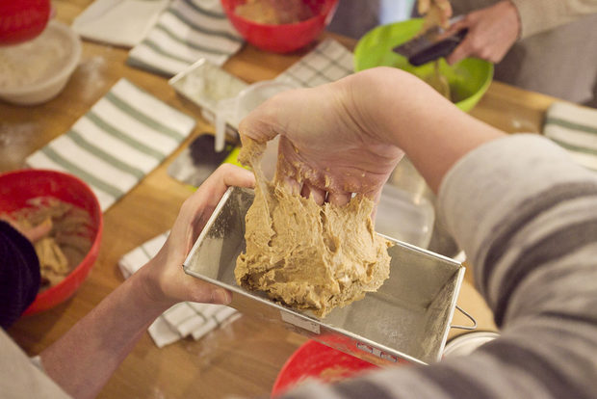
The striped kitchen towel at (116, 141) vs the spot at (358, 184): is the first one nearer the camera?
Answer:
nope
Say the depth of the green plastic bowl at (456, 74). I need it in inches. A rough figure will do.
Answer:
37
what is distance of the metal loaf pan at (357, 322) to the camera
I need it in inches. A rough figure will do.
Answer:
25
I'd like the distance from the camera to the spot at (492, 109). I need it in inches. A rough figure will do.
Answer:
36
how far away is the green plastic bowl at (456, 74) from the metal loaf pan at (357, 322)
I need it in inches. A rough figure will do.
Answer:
21
